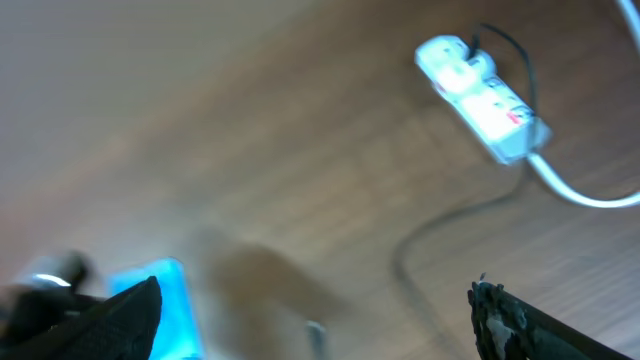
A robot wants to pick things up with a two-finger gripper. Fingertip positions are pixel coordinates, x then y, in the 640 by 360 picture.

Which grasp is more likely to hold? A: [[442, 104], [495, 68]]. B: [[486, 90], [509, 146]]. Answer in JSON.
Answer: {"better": "A", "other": "too_narrow"}

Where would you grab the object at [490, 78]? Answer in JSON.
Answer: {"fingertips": [[469, 136], [521, 96]]}

